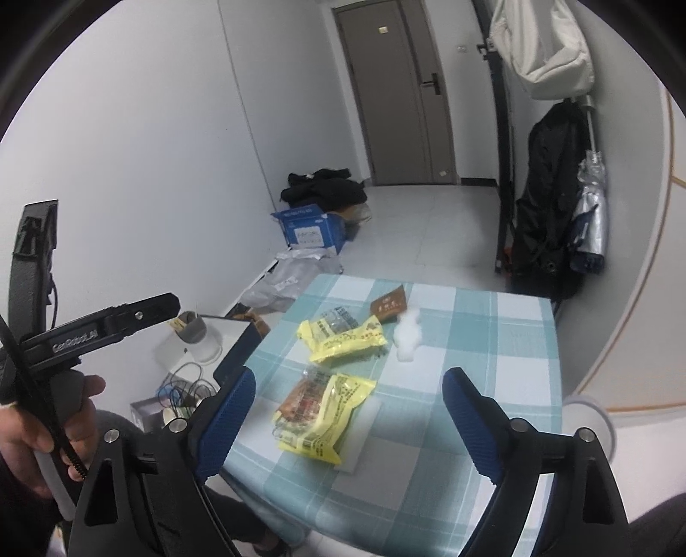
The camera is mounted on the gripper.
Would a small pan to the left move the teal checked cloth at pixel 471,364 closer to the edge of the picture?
yes
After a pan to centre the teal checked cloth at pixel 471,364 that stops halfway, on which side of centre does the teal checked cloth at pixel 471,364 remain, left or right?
right
